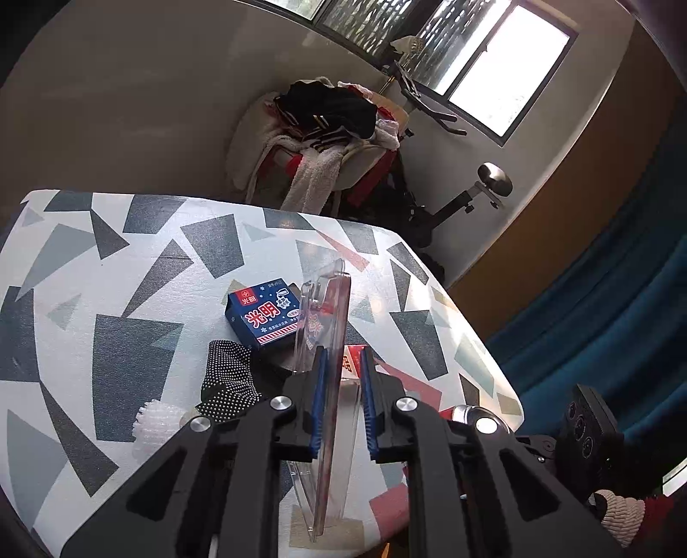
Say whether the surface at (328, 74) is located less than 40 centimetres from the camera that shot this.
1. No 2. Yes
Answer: 1.
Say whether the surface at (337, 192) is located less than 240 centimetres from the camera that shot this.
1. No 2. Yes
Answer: 2.
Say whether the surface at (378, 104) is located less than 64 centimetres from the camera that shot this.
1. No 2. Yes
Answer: 1.
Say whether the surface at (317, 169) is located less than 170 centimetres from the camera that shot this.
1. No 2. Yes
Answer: 2.
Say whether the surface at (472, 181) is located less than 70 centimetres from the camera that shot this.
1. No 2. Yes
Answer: 1.
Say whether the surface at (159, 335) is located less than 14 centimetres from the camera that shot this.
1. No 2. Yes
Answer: 1.
